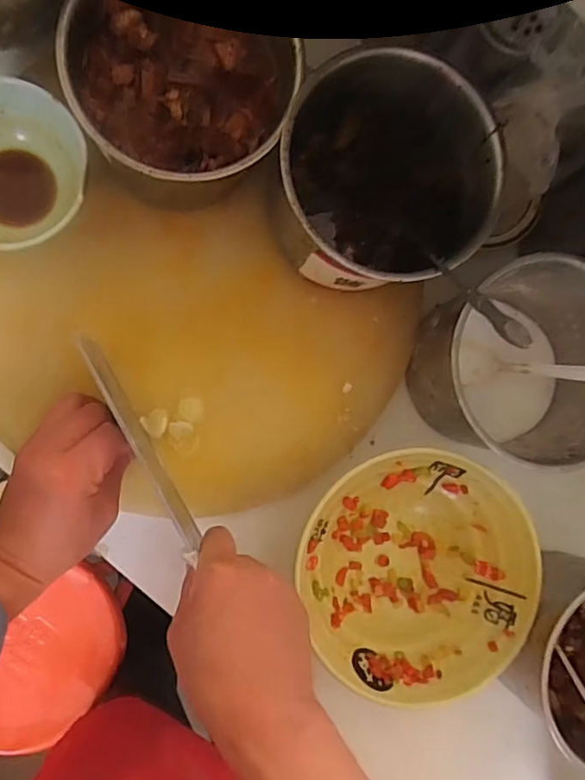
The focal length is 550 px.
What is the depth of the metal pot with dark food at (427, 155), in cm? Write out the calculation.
Edges: (372, 47), (372, 289)
Physical span ~ 18.4 cm
Span in the image = 289 - 47 = 242 px
Depth = focal length * physical span / span in the image = 550 * 18.4 / 242 = 41.8 cm
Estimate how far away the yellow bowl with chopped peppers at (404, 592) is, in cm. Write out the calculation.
Edges: (418, 448), (418, 705)
Physical span ~ 20.9 cm
Span in the image = 705 - 448 = 257 px
Depth = focal length * physical span / span in the image = 550 * 20.9 / 257 = 44.7 cm
